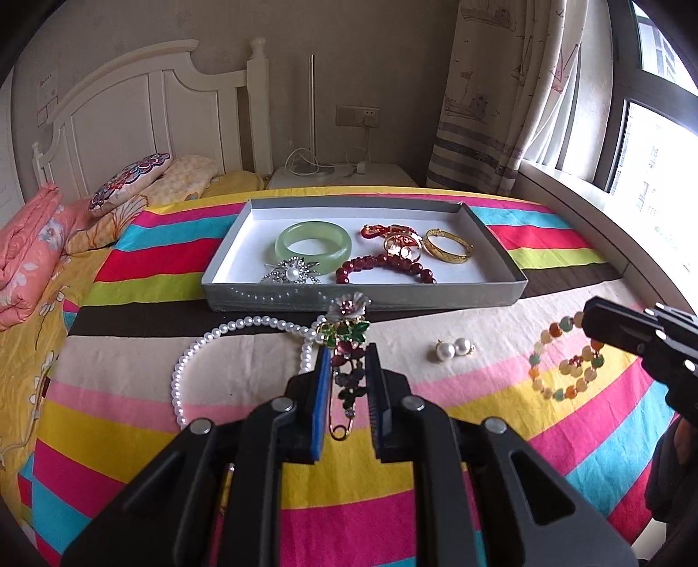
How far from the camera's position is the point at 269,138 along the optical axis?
0.897m

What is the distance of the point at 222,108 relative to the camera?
78.1 centimetres

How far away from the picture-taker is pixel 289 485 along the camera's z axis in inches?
4.71

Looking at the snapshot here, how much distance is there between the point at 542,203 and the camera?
1.663 feet

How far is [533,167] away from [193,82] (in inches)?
46.67

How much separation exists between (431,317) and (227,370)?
169mm

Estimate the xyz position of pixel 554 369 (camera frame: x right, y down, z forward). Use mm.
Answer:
(179, 71, 175)

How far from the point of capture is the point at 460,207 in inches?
13.32

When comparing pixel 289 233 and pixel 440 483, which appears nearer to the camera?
pixel 440 483

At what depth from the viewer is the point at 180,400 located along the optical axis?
0.151 metres

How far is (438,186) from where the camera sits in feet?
2.651

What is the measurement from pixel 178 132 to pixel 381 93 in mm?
838

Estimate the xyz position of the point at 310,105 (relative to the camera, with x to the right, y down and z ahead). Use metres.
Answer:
(-0.133, -0.654, 0.799)

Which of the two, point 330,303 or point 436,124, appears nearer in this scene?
point 330,303

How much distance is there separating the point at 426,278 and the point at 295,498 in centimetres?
21.0

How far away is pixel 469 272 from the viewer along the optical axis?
0.870 feet

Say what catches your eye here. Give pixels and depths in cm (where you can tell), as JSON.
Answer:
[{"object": "flower brooch", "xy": [348, 325], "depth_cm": 13.1}, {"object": "silver brooch", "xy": [291, 274], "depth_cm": 22.3}, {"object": "grey box tray", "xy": [367, 299]}, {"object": "gold bangle", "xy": [447, 244]}, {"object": "red bead bracelet", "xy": [388, 262]}, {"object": "pearl necklace", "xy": [216, 333]}]

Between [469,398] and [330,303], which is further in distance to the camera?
[330,303]
